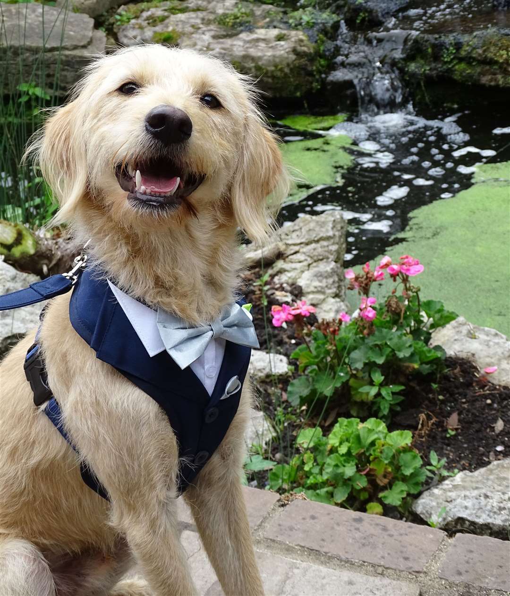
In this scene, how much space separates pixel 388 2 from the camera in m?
10.2

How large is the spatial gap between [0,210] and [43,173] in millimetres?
2696

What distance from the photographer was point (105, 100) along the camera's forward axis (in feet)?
6.67

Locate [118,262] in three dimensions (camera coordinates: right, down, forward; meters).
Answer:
(-0.42, -0.11, 1.94)

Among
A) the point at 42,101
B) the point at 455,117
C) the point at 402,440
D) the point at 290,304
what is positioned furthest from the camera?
the point at 455,117

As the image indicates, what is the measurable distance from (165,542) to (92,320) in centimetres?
67

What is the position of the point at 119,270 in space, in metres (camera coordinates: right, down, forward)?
(-0.41, -0.08, 1.94)

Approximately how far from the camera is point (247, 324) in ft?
6.68

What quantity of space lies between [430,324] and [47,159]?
2360 millimetres

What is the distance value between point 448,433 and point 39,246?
285cm

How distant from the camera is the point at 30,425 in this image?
6.50 ft

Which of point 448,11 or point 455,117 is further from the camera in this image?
point 448,11

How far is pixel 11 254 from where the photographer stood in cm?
420

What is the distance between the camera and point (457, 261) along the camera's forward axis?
16.7ft

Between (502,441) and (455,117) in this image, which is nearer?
(502,441)

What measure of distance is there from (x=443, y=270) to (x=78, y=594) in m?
3.80

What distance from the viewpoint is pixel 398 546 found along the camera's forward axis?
2.43 metres

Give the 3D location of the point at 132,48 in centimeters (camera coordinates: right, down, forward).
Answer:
(-42, -86, 220)

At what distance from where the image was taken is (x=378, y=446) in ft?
9.71

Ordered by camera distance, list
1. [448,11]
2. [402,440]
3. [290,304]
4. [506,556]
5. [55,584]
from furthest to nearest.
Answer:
1. [448,11]
2. [290,304]
3. [402,440]
4. [506,556]
5. [55,584]

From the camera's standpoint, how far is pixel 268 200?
2.36 meters

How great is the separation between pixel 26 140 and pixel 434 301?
3.18 m
